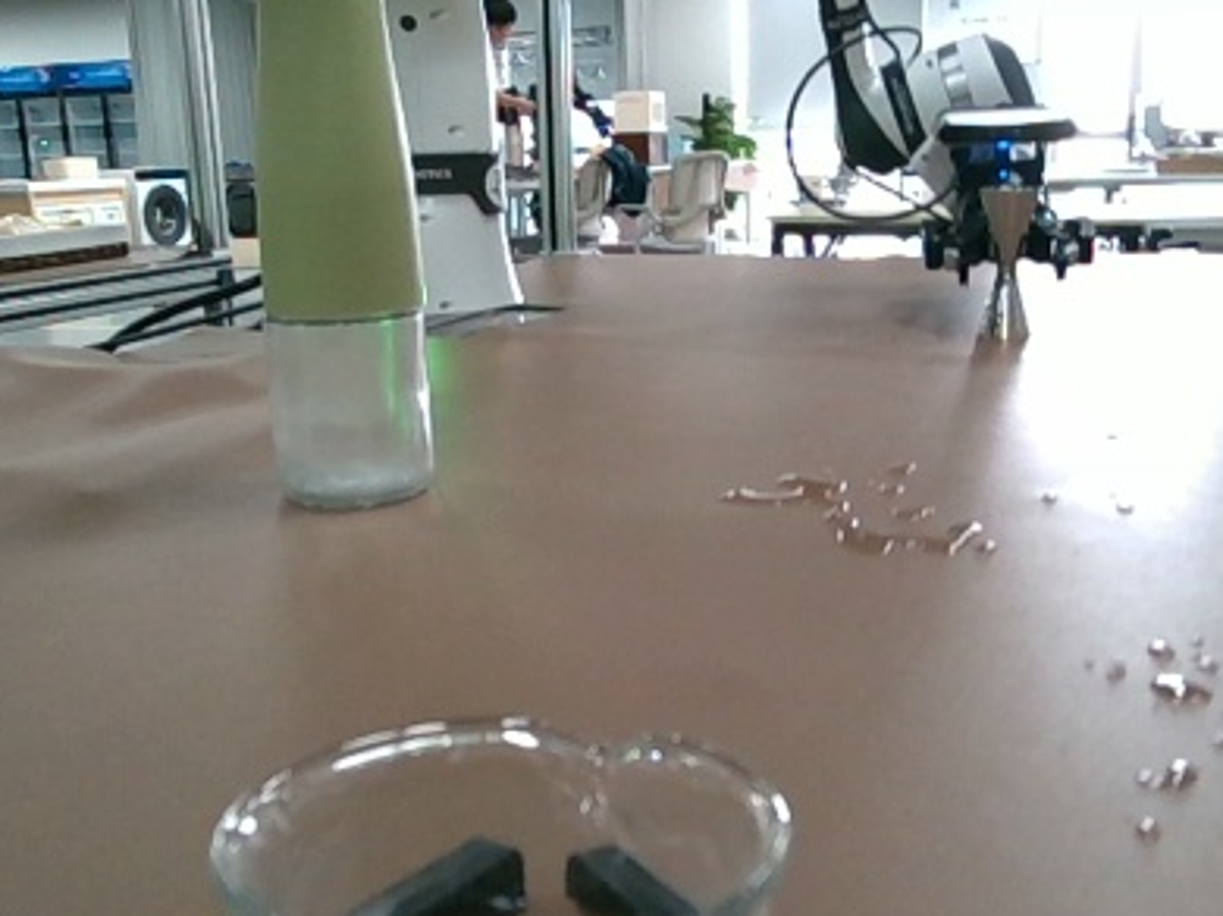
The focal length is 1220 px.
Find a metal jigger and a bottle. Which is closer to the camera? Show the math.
Metal jigger: pixel (1011, 202), depth ≈ 95.9 cm
Bottle: pixel (333, 177), depth ≈ 50.9 cm
Comparison: 50.9 < 95.9
Closer to the camera: bottle
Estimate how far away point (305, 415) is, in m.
0.529
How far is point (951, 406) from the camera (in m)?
0.720
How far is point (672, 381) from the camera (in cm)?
80.7
